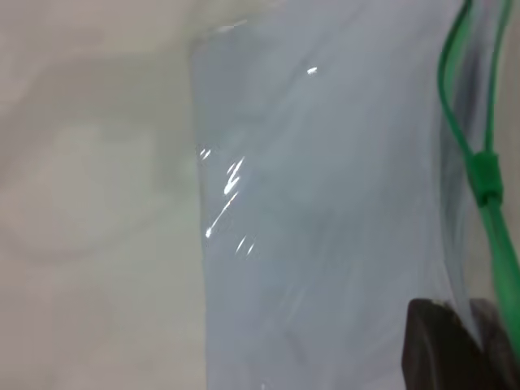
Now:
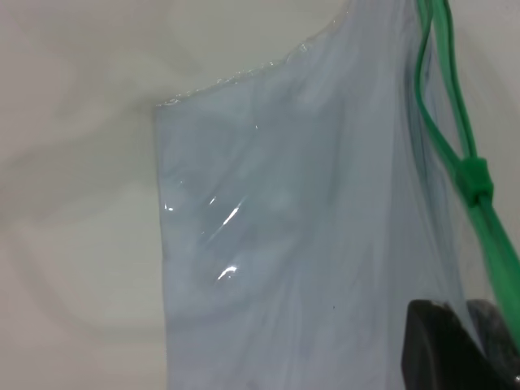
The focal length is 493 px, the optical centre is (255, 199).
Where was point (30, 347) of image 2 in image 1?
[59, 292]
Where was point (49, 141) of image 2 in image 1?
[41, 112]
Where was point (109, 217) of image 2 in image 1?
[104, 165]
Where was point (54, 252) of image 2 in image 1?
[63, 207]
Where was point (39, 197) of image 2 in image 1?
[42, 164]
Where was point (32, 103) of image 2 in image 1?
[20, 82]
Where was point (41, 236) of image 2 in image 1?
[50, 196]
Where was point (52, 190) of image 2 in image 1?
[52, 154]
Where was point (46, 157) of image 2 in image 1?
[41, 126]
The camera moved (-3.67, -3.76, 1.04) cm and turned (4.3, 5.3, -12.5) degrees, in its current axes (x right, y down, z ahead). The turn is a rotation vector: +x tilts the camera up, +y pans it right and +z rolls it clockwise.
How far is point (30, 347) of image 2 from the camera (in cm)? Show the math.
In image 1: (59, 292)
Lens distortion: small
With the camera's turn undone = (59, 292) rotated by (-4.3, -5.3, 12.5) degrees = (-20, 283)
Parallax in y = 283 - 347 = -64 px
Pixels from centre = 283 - 199 = 84 px
Depth = (focal length * move down - pixels from centre * move ahead) / parallax = (493 * (-3.76) - 84 * 1.04) / (-64) = (-1853.68 - 87.36) / (-64) = -1941.04 / (-64) = 30.3 cm
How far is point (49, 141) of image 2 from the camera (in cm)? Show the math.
In image 1: (41, 112)
Lens distortion: small
With the camera's turn undone = (41, 112) rotated by (-4.3, -5.3, 12.5) degrees = (9, 96)
Parallax in y = 96 - 141 = -45 px
Pixels from centre = 96 - 199 = -103 px
Depth = (focal length * move down - pixels from centre * move ahead) / parallax = (493 * (-3.76) - (-103) * 1.04) / (-45) = (-1853.68 - (-107.12)) / (-45) = -1746.56 / (-45) = 38.8 cm
